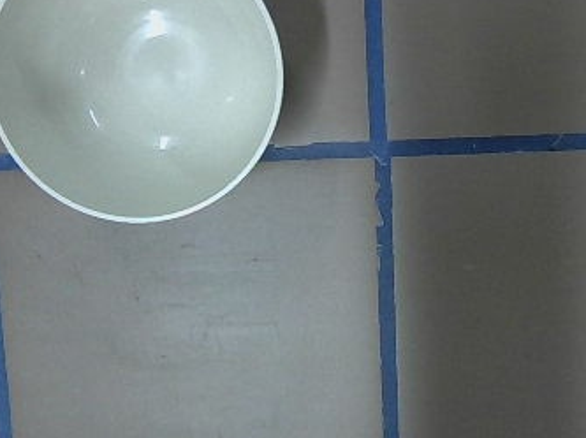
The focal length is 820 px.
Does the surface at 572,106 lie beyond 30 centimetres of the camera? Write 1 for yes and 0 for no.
1
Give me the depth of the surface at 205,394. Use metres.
0.521 metres.
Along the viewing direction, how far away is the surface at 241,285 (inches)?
19.9 inches.
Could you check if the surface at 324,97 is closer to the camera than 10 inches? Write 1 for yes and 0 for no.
0
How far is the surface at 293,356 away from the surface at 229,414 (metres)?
0.055 metres.
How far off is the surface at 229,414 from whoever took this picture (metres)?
0.522 metres.
